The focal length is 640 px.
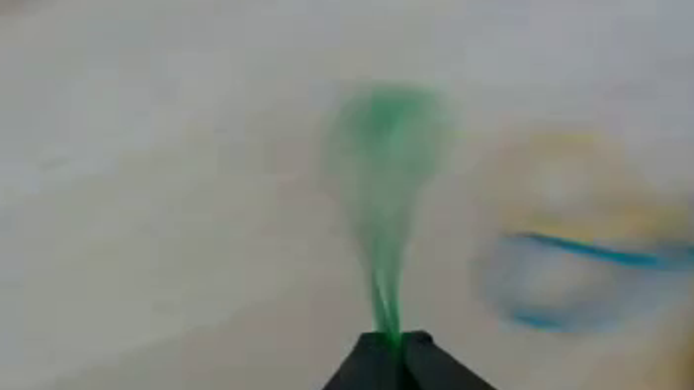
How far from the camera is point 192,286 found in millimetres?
172

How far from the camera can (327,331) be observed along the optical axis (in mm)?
177

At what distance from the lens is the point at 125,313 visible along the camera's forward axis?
0.561ft

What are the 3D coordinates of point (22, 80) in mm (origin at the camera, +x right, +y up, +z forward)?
(-84, 30, 164)

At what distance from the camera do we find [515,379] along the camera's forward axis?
183 mm

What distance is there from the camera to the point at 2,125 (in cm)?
16.4

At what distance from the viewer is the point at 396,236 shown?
17.6 centimetres

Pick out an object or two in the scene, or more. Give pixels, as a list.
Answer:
- green band [386,169]

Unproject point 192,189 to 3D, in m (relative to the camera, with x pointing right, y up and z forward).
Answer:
(-0.041, 0.001, 0.170)

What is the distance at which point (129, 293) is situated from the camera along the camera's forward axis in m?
0.17

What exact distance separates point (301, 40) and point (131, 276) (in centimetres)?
7.7

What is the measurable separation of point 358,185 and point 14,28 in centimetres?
9.7

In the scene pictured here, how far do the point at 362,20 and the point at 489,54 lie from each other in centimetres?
3.4

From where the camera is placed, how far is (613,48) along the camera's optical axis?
0.580ft

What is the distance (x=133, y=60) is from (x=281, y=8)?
4.0cm
